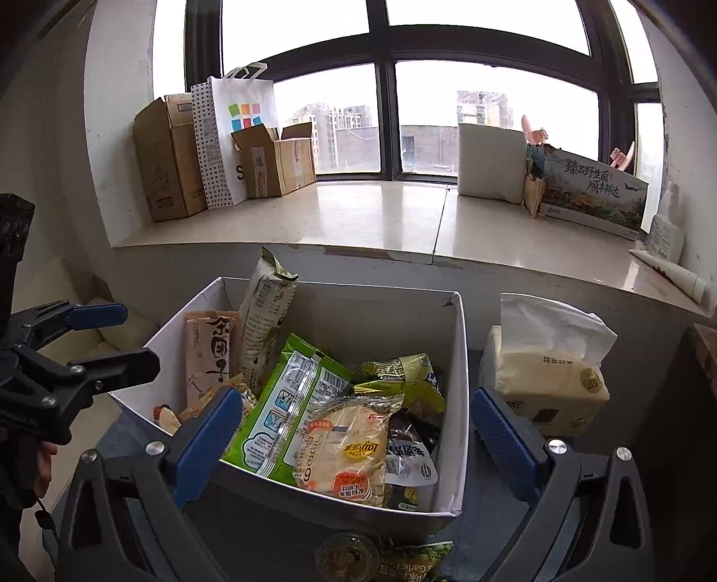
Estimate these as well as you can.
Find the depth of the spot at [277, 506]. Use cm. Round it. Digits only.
17

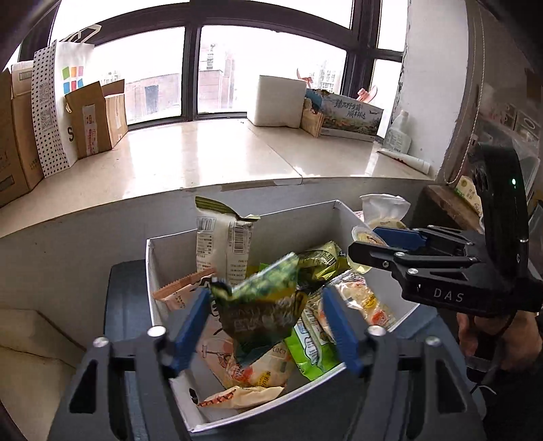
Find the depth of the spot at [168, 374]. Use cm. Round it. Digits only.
6

